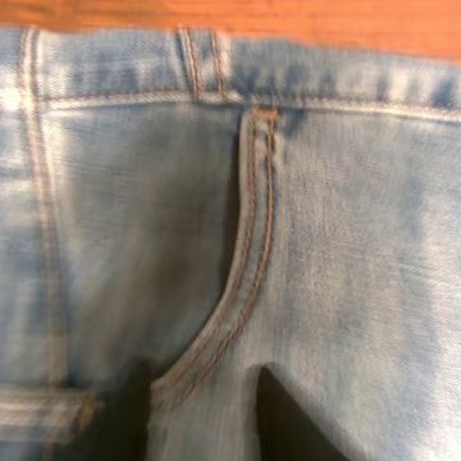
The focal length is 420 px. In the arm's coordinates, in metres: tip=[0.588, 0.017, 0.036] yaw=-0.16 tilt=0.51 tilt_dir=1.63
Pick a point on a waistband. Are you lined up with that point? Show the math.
Waistband: at (106, 68)
Where the gripper would land: (215, 347)
Error right in the image ≈ -0.035 m
Error up in the image ≈ 0.087 m
Image right, in the arm's axes = (cos(yaw), sin(yaw)) = (cos(-0.16), sin(-0.16)) = (0.987, -0.159)
Image up, in the arm's axes = (-sin(yaw), cos(yaw)) = (0.159, 0.987)
Move = error right × image right + error up × image up = -0.035 × (0.987, -0.159) + 0.087 × (0.159, 0.987) = (-0.021, 0.091) m
Target = tip + move = (0.588, 0.017) + (-0.021, 0.091) = (0.567, 0.108) m
Distance to move = √((-0.021)² + 0.091²) = 0.093 m
Lined up (within 0.02 m)? 0.093 ≥ 0.02, so no
